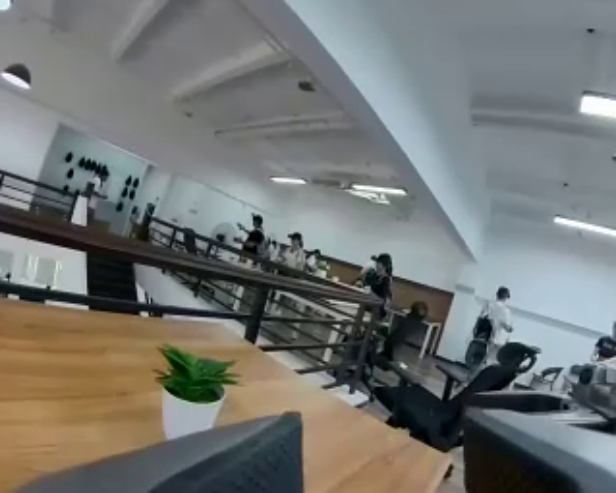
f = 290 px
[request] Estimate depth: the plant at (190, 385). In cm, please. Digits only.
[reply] 44.4
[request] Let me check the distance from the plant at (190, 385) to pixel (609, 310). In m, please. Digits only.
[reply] 5.955
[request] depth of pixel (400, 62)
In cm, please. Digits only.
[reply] 186.1
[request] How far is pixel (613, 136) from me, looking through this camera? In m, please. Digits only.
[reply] 1.948
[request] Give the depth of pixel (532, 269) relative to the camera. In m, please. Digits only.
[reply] 4.228
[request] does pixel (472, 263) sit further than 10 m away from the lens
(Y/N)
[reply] N
